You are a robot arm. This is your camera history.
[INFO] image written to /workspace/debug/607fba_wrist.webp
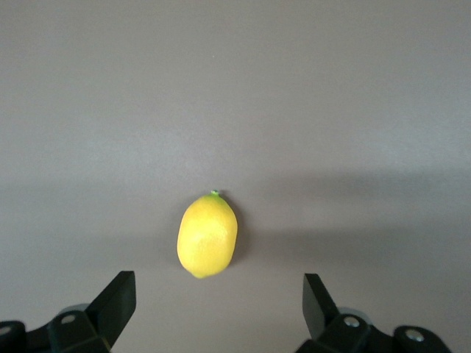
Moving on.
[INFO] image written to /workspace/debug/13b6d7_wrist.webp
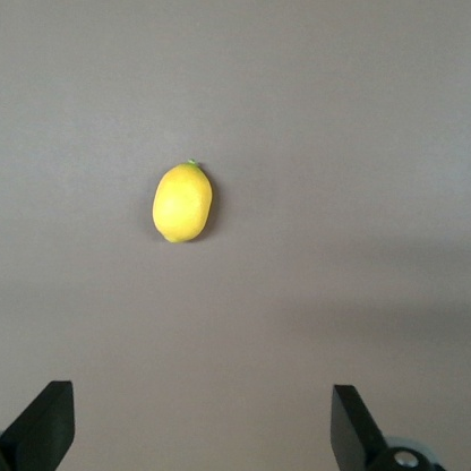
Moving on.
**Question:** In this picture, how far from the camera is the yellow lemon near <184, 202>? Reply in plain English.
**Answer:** The range from the camera to the yellow lemon near <184, 202> is 46.7 cm.

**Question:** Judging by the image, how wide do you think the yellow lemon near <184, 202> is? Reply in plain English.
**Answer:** The width of the yellow lemon near <184, 202> is 6.1 cm.

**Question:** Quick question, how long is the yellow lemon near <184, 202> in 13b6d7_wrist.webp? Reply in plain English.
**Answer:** The actual length of the yellow lemon near <184, 202> in 13b6d7_wrist.webp is close to 9.3 cm.

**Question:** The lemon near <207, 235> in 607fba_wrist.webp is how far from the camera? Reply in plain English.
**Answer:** Measured from the camera, the lemon near <207, 235> in 607fba_wrist.webp is 28.6 cm away.

